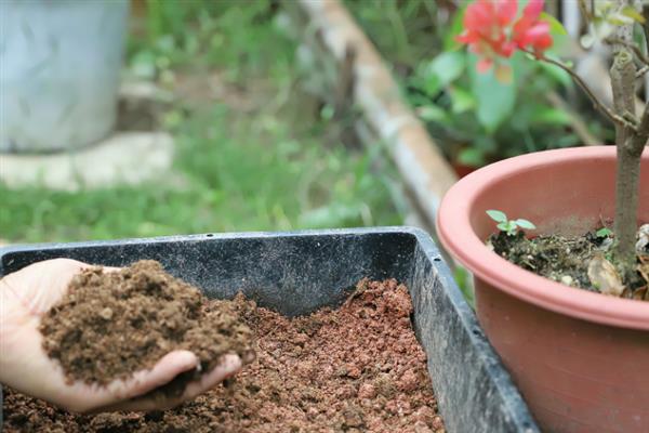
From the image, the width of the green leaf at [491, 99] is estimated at 43 mm.
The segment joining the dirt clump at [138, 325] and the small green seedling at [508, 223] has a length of 231 mm.
